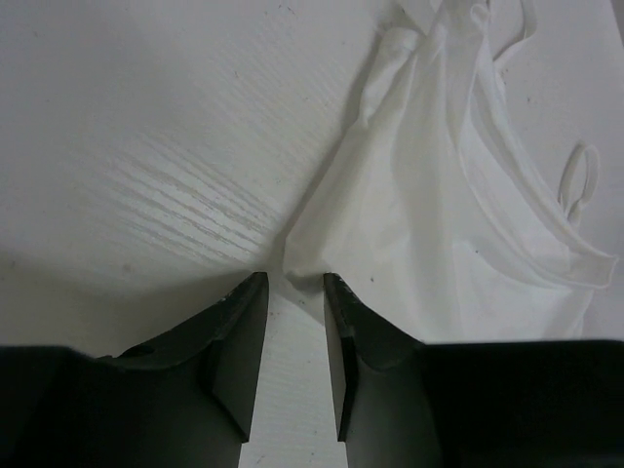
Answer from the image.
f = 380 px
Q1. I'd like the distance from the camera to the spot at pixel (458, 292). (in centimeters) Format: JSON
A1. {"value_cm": 23.3}

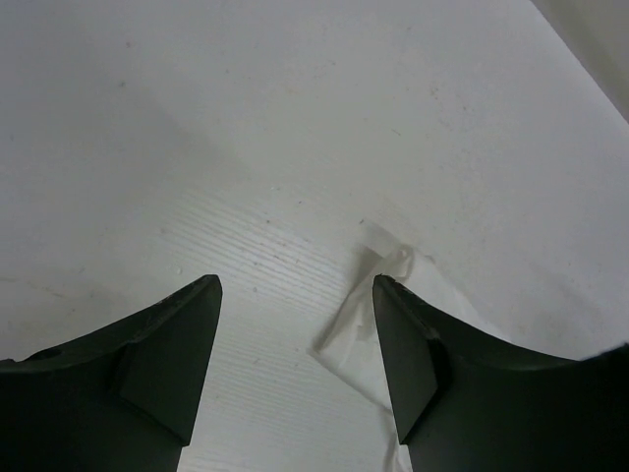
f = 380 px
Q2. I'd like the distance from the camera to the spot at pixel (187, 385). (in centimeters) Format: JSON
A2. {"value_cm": 11.2}

